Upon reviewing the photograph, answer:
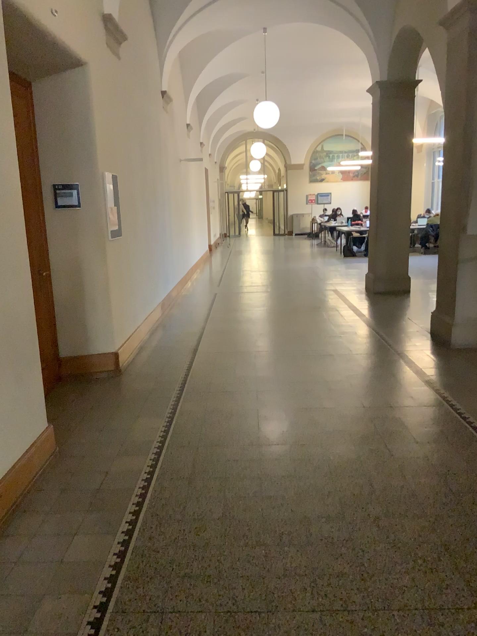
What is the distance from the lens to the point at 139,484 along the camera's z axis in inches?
116

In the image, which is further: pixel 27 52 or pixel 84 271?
pixel 84 271

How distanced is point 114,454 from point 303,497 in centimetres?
123

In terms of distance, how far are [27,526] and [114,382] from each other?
2.08 metres

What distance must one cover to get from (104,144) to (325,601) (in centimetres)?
408

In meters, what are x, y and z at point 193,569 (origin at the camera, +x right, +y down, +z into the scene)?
(-0.19, 1.10, 2.25)

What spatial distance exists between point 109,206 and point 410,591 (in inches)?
150

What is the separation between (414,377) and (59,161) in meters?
3.53

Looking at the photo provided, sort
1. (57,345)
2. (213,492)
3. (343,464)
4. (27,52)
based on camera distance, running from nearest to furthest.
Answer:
(213,492) → (343,464) → (27,52) → (57,345)

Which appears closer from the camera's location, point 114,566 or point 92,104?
point 114,566

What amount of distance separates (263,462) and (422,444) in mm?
1015

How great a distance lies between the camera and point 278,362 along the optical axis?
4984 millimetres

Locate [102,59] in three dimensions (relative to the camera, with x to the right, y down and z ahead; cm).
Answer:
(-122, -226, 475)

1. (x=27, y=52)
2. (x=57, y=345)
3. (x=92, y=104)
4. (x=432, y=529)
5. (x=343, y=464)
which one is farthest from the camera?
(x=57, y=345)

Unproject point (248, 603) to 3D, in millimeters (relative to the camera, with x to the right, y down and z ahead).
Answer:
(43, 1142, 2062)

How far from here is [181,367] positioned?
16.1ft

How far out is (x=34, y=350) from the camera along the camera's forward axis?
302 cm

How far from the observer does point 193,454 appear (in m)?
3.27

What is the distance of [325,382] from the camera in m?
4.47

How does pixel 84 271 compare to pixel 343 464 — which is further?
pixel 84 271

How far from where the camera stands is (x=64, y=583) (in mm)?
2176

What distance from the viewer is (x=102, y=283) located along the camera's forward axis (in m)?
4.75

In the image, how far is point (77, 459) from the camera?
3.22m
